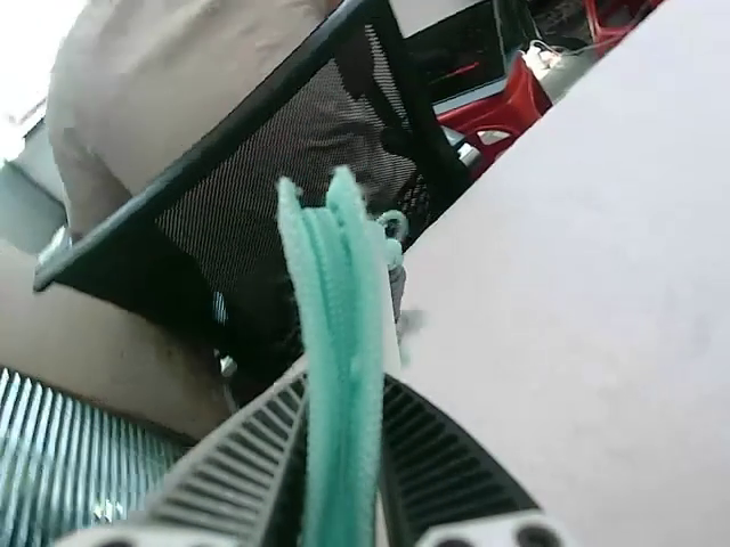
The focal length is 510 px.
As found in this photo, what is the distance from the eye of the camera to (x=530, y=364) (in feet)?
1.099

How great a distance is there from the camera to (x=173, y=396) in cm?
99.0

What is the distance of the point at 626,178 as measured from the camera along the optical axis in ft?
1.280

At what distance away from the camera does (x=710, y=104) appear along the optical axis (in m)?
0.391

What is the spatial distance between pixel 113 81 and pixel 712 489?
73.1 centimetres

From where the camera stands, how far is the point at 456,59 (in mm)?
1150

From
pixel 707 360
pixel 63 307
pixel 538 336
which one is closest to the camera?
pixel 707 360

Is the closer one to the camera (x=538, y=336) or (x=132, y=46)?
(x=538, y=336)

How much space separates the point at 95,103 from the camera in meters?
0.669

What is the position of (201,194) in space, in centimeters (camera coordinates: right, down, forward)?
(-21.3, -10.2, 66.4)

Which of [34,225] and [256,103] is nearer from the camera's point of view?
[256,103]

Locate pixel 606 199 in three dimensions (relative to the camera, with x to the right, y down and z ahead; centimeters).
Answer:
(17.9, -5.5, 38.7)

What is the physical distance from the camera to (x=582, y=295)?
1.135 feet

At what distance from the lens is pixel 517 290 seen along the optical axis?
1.248 ft

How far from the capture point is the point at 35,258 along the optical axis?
1.022 m

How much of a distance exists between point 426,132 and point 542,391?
0.469m

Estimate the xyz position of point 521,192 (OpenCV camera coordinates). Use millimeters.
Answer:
(134, -71, 446)

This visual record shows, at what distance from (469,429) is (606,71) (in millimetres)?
369

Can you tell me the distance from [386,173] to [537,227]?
361mm

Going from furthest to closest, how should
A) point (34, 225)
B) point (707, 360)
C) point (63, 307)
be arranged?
point (34, 225), point (63, 307), point (707, 360)

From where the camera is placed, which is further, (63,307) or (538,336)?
(63,307)

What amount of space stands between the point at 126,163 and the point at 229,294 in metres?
0.230

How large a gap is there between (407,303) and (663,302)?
7.55 inches
